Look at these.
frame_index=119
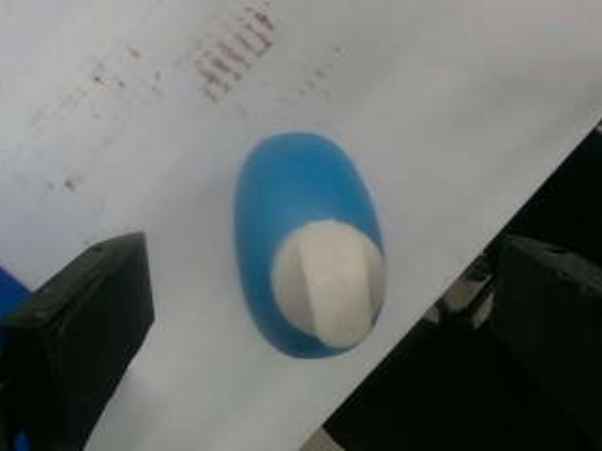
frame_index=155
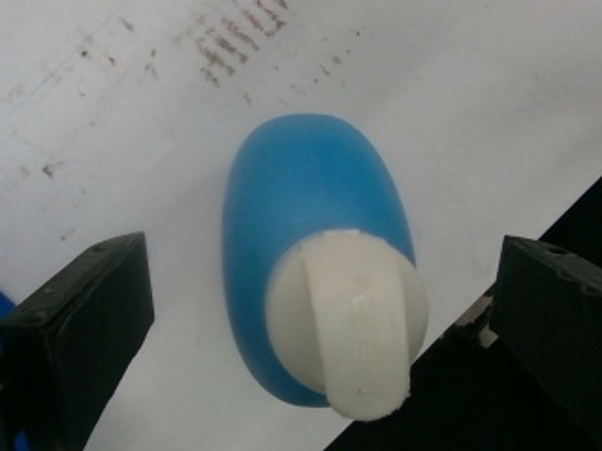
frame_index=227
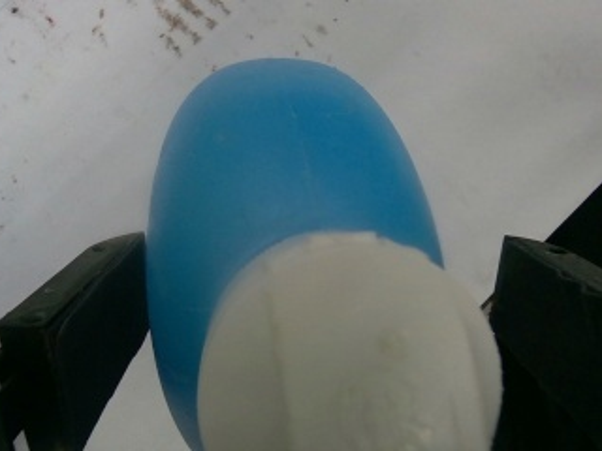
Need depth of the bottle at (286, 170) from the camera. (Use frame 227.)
Maybe 56 mm.

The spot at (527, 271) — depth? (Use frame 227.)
Maybe 88 mm.

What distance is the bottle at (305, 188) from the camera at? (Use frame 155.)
99 mm or so.

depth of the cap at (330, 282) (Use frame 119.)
I'd estimate 107 mm.

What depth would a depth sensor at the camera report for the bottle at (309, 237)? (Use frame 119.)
Roughly 114 mm.

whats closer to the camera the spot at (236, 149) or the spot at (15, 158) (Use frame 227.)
That's the spot at (236, 149).

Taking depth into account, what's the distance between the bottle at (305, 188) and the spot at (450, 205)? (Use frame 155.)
Around 210 mm.

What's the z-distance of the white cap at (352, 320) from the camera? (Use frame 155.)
It's 73 mm away.

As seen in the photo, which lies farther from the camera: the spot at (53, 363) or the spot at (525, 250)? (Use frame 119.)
The spot at (525, 250) is further.

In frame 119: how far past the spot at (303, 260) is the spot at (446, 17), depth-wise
200 mm more distance.

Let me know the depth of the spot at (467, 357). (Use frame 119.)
About 433 mm.

